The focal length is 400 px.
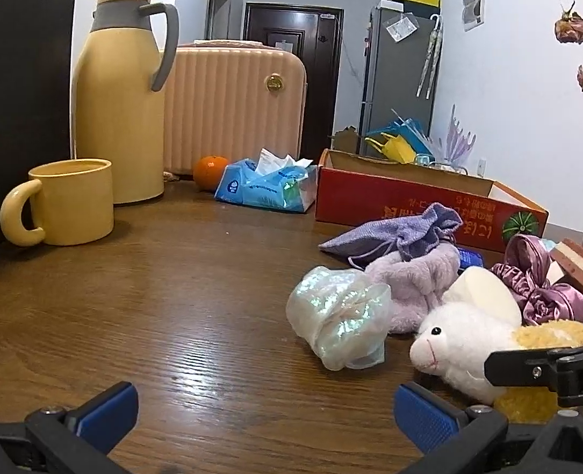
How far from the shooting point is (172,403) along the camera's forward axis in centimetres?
19.1

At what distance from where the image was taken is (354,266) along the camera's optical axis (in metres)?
0.38

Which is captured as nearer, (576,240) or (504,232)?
(504,232)

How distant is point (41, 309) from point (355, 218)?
0.38 meters

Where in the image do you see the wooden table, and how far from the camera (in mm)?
(108, 315), 263 mm

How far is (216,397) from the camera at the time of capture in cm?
20.1

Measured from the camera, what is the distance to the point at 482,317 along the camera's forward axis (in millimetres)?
224

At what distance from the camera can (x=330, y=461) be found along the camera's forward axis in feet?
0.55

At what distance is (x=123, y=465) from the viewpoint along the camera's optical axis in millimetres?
147

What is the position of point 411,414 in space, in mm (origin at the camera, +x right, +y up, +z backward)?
(41, -58, -121)

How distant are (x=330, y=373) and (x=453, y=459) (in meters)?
0.17

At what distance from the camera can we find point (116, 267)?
33.7 cm

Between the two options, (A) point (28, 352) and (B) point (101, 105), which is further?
(B) point (101, 105)

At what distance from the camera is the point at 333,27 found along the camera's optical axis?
4.42 m

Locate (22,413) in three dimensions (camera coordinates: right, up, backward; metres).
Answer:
(-0.142, -0.089, -0.161)

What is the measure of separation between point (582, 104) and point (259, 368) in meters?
1.42

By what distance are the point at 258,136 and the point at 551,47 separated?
138.1 centimetres

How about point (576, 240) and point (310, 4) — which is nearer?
point (576, 240)
